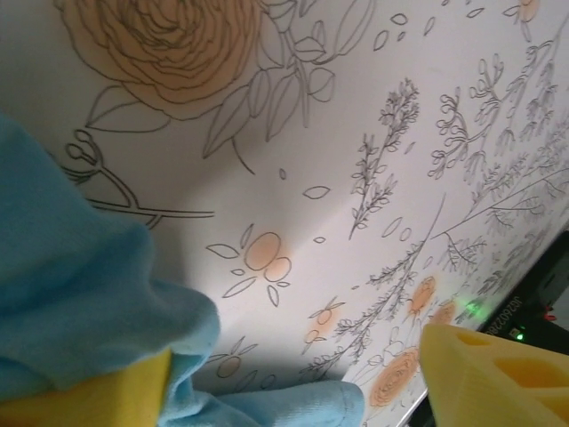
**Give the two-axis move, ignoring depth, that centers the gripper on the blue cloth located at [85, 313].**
Needs 3.7 centimetres left and 3.0 centimetres up to point at the blue cloth located at [85, 313].

